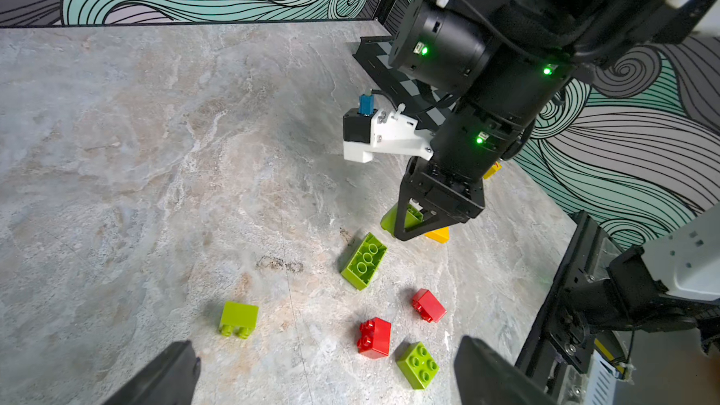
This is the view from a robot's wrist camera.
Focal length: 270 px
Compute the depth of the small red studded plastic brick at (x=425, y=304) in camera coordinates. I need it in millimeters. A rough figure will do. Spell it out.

Three hundred thirty-six millimetres.

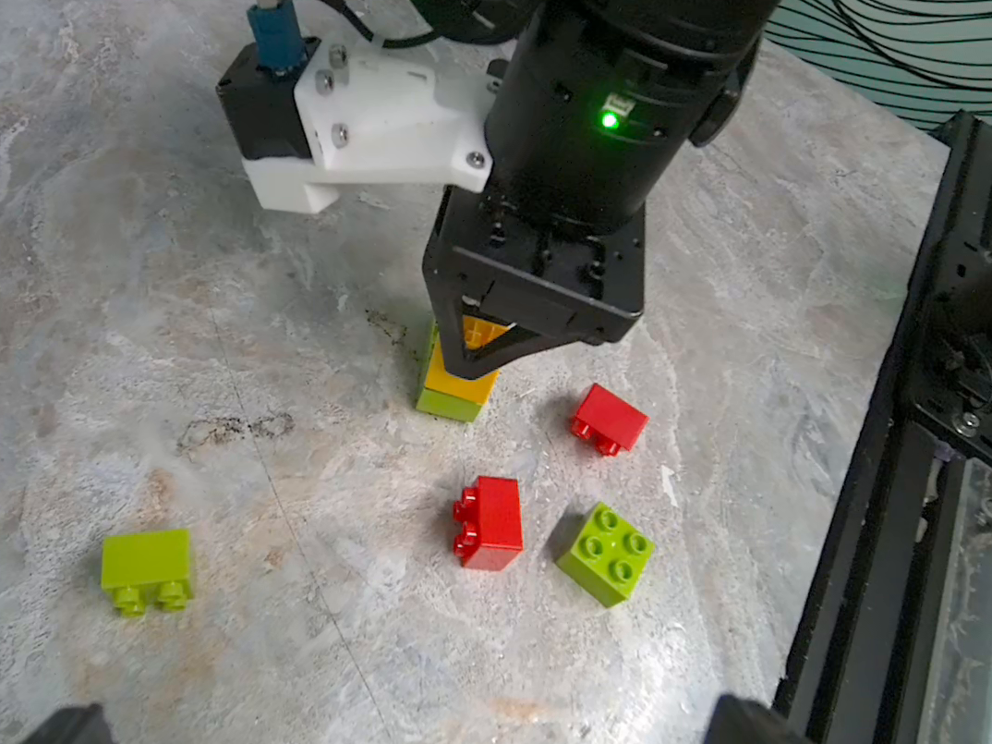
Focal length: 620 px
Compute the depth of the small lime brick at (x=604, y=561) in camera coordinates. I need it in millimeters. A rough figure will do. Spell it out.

Two hundred ninety millimetres.

